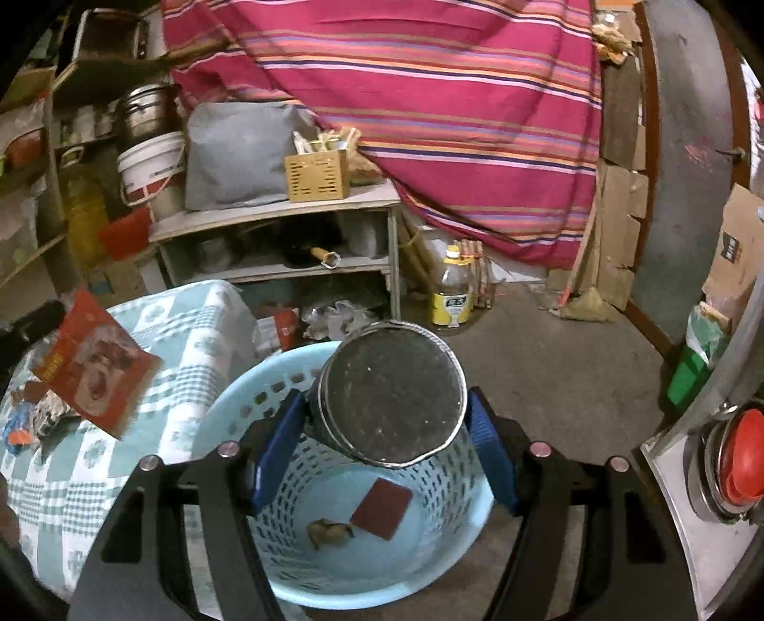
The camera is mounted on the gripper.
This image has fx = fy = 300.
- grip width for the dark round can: 56 millimeters.
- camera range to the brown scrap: 311 millimeters.
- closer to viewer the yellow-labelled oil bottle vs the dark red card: The dark red card.
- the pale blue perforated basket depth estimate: 229 millimeters.
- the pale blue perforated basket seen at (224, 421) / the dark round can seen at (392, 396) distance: 208 millimeters.
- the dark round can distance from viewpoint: 103 millimeters.
